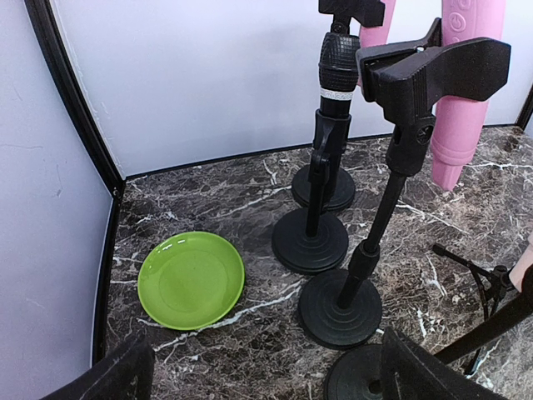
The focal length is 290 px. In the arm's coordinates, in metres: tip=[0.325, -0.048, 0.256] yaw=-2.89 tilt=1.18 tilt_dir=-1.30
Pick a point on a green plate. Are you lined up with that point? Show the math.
Green plate: pixel (191, 277)
Going straight down, the gripper lands at: (275, 398)
Error right in the picture ≈ -0.111 m
Error up in the picture ≈ 0.163 m
Picture right, in the arm's axes = (cos(yaw), sin(yaw)) = (cos(-2.89), sin(-2.89)) = (-0.969, -0.249)
Picture up, in the arm's axes = (-sin(yaw), cos(yaw)) = (0.249, -0.969)
Move = error right × picture right + error up × picture up = -0.111 × (-0.969, -0.249) + 0.163 × (0.249, -0.969) = (0.148, -0.130) m
Goal = tip + move = (0.325, -0.048) + (0.148, -0.130) = (0.473, -0.178) m
Length of the move = √(0.148² + (-0.130)²) = 0.197 m
Lined up (within 0.02 m)? 0.197 ≥ 0.02, so no
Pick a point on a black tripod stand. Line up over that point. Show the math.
Black tripod stand: pixel (405, 77)
Going straight down, the gripper lands at: (275, 398)
Error right in the picture ≈ 0.062 m
Error up in the picture ≈ 0.080 m
Picture right, in the arm's axes = (cos(yaw), sin(yaw)) = (cos(-2.89), sin(-2.89)) = (-0.969, -0.249)
Picture up, in the arm's axes = (-sin(yaw), cos(yaw)) = (0.249, -0.969)
Move = error right × picture right + error up × picture up = 0.062 × (-0.969, -0.249) + 0.080 × (0.249, -0.969) = (-0.040, -0.093) m
Goal = tip + move = (0.325, -0.048) + (-0.040, -0.093) = (0.285, -0.141) m
Length of the move = √((-0.040)² + (-0.093)²) = 0.101 m
Lined up to begin with (within 0.02 m)? 0.101 ≥ 0.02, so no
